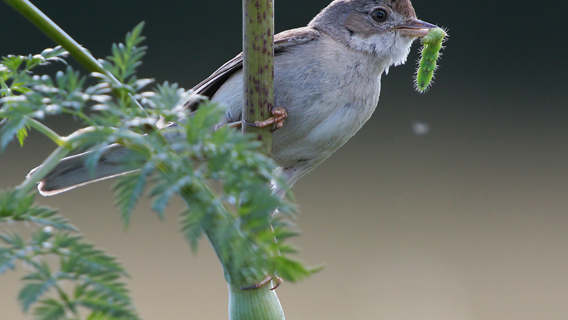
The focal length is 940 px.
**What's the overall length of the green caterpillar at (429, 58)?**
Approx. 2.1 centimetres

**What's the distance from my viewpoint to the green caterpillar at (429, 58)?**
Approx. 29.8 centimetres

**Looking at the green caterpillar at (429, 58), how wide is it?**
Approx. 0.5 centimetres

